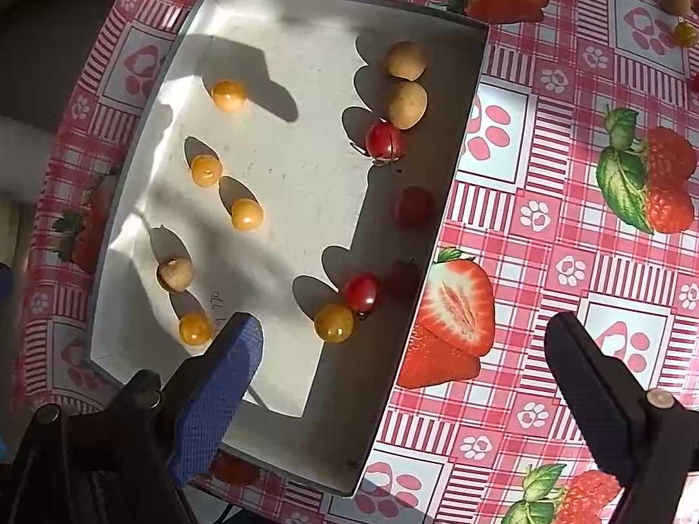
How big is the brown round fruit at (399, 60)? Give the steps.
Physical size ~ 2.5 cm
Endpoints: (385, 60), (426, 60)
Apparent size = 426 - 385 = 41 px
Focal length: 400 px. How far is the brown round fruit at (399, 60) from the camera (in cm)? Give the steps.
Distance from the camera = focal length * physical size / apparent size = 400 * 2.5 / 41 = 24.4 cm
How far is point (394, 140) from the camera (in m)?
0.224
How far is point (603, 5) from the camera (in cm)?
25.4
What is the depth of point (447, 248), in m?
0.237
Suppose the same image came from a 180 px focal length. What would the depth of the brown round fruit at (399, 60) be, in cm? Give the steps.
Distance from the camera = focal length * physical size / apparent size = 180 * 2.5 / 41 = 11.0 cm
